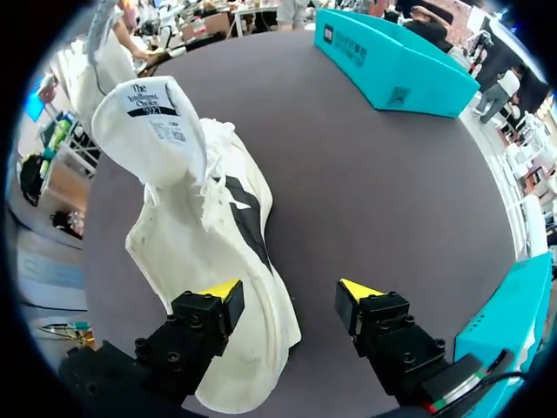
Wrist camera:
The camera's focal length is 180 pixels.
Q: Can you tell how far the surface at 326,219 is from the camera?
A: Around 20.3cm.
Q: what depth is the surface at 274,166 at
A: Around 22.5cm.
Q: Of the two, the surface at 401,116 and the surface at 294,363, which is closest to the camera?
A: The surface at 294,363.
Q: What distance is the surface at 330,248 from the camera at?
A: Around 19.3cm.
